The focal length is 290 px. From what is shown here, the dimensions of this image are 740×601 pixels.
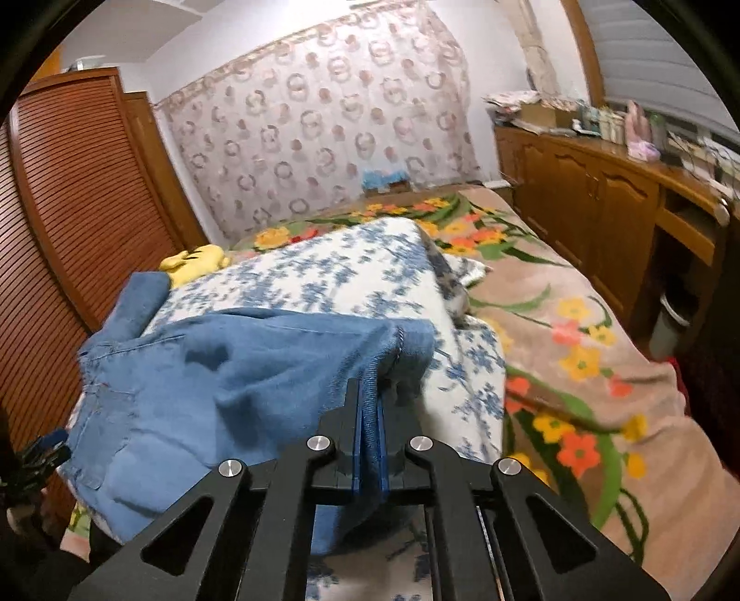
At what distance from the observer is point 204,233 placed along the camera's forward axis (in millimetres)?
2084

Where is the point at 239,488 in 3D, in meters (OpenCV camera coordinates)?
(-0.033, 0.044, 0.060)

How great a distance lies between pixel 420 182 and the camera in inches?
75.54

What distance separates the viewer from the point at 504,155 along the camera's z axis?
1634mm

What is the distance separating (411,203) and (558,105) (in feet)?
3.684

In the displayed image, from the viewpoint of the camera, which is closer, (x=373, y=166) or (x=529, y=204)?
(x=529, y=204)

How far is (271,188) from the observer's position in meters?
1.966

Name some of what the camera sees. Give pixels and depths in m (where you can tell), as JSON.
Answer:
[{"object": "jeans", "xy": [222, 383]}, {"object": "flowered blanket", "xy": [577, 370], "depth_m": 0.420}, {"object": "quilt", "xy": [333, 273]}, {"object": "wooden cabinet", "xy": [577, 194], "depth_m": 1.010}, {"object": "louvred wardrobe", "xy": [69, 194]}]

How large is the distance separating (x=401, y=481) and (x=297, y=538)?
33 mm

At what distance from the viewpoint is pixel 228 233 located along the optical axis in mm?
2188

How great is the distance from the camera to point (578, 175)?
3.093 feet

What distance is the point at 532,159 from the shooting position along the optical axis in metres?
1.296

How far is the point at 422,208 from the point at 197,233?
1.768 meters

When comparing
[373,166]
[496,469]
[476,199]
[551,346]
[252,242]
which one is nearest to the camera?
[496,469]

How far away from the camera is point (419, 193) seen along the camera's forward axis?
4.546 ft

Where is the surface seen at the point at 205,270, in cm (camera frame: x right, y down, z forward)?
(-72.0, -21.4, 113.5)

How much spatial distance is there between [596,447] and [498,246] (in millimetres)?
677

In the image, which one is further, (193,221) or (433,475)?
(193,221)
